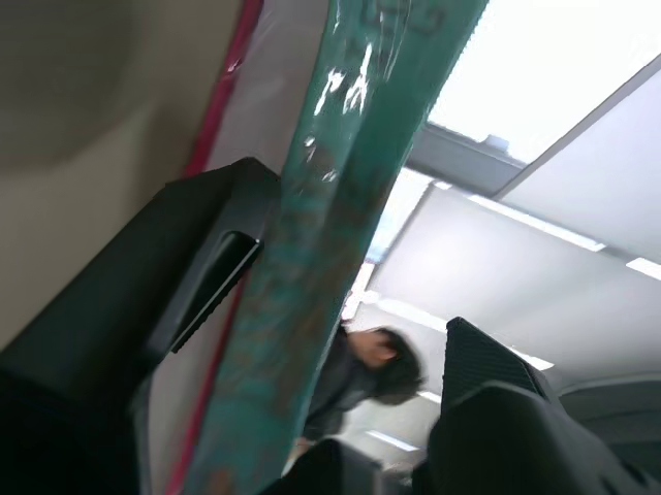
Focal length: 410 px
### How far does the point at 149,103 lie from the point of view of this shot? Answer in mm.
It's about 113 mm away.

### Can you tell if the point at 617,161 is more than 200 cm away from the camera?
no

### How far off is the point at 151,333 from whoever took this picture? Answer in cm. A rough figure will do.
Roughly 6 cm.

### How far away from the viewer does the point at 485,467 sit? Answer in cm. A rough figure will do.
About 6 cm.

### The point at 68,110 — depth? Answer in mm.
Roughly 90 mm from the viewpoint.

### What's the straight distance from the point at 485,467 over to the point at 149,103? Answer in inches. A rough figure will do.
Looks like 5 in.

